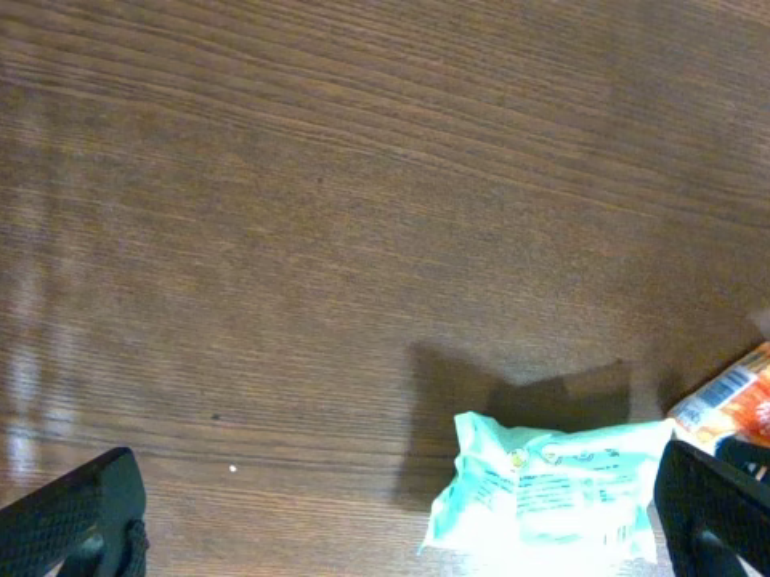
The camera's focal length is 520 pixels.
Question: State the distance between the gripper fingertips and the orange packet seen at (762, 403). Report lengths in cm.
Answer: Distance is 27.1 cm.

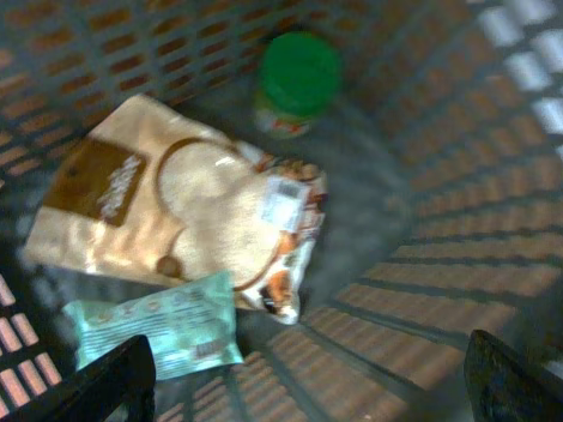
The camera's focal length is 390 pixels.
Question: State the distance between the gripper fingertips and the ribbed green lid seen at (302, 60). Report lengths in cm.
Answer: Distance is 28.3 cm.

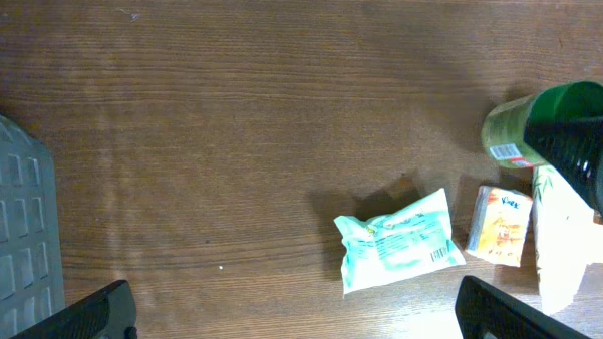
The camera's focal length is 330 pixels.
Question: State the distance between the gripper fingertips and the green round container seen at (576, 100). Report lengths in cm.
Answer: Distance is 29.2 cm.

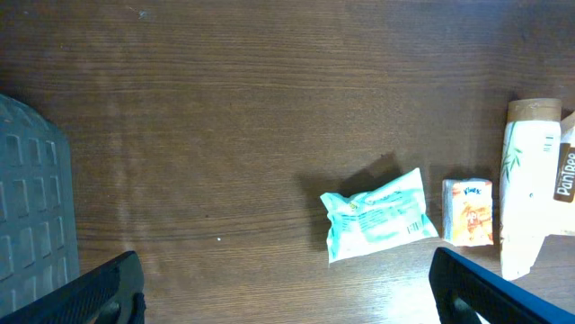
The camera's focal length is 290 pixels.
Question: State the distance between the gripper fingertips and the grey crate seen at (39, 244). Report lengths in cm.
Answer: Distance is 24.3 cm.

